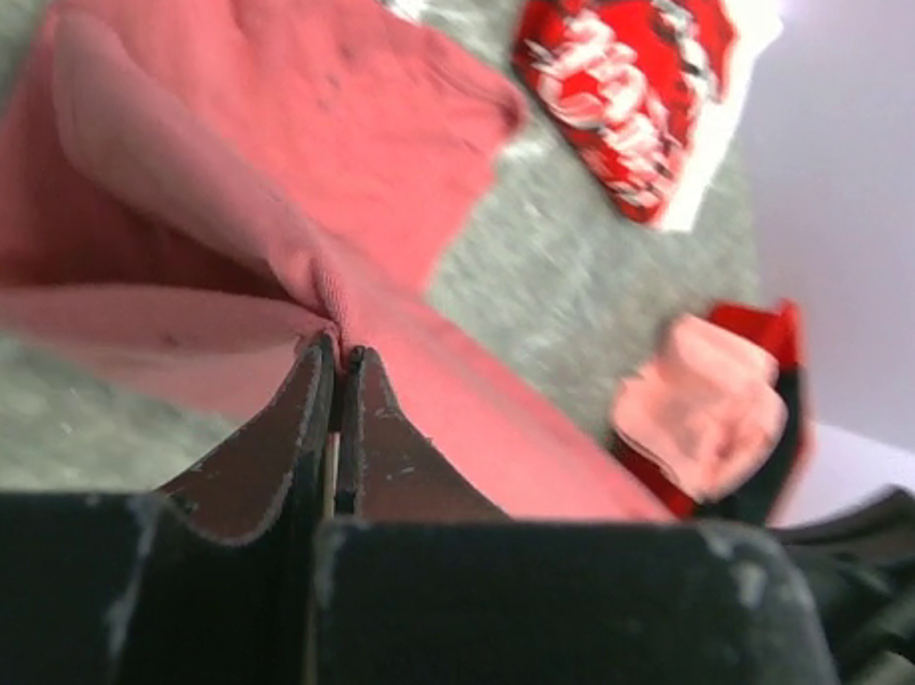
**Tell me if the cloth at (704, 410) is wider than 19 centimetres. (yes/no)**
no

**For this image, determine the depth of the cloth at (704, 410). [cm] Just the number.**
67.7

